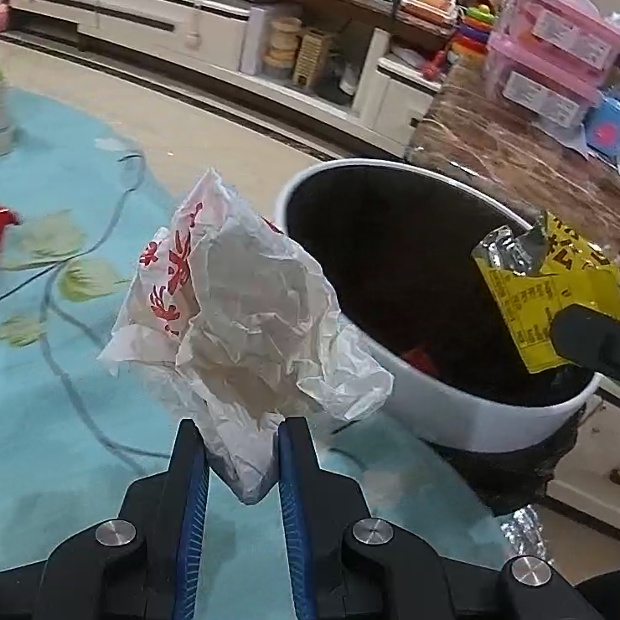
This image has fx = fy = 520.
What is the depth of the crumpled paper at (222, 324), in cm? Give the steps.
Real size ≈ 5.6 cm
Edge pixels: (145, 248), (318, 420)
Apparent size = √((318 − 145)² + (420 − 248)²) = 244 px
Distance from the camera = focal length × real size ÷ apparent size = 520 × 5.6 ÷ 244 = 11.9 cm
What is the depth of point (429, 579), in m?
0.063
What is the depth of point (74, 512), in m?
0.148
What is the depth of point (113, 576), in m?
0.069
